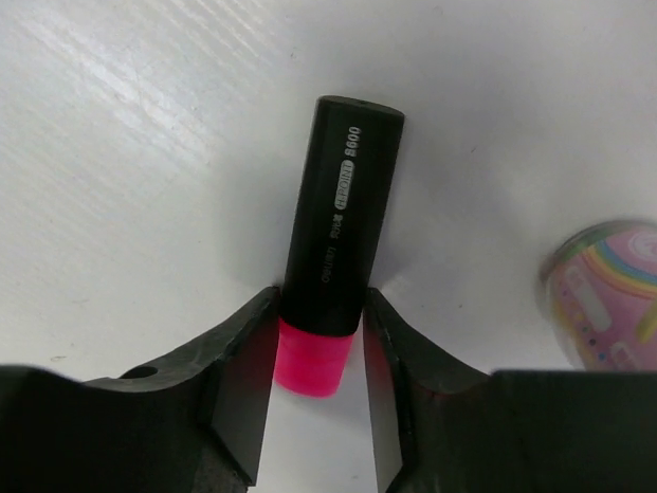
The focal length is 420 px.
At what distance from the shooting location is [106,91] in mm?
116

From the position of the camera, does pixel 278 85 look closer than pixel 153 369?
No

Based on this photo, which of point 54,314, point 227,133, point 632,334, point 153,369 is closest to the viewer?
point 153,369

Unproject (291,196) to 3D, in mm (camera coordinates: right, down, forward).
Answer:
(-11, -16, 129)

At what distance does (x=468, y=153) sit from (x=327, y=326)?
0.225ft

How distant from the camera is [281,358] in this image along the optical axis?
146 mm

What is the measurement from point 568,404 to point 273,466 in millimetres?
199

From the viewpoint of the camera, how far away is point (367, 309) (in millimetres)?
125

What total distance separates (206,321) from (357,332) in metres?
0.057

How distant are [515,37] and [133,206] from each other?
0.398ft

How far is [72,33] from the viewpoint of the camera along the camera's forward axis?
109 millimetres

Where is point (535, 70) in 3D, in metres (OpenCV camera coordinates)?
(0.055, -0.047, 0.107)

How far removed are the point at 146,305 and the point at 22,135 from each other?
0.220 feet

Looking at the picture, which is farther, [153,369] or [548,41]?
[548,41]

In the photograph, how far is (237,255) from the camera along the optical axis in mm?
141

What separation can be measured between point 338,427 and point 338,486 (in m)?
0.046

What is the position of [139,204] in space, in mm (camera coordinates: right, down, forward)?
(-61, -13, 133)

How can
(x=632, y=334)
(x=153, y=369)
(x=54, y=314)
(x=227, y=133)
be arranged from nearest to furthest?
(x=153, y=369), (x=632, y=334), (x=227, y=133), (x=54, y=314)

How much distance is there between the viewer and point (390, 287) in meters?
0.145

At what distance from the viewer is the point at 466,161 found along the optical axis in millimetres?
121

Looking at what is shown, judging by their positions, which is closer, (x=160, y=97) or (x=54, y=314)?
(x=160, y=97)

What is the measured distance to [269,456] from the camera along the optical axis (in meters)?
0.198

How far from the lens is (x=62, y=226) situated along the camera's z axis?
0.139 m
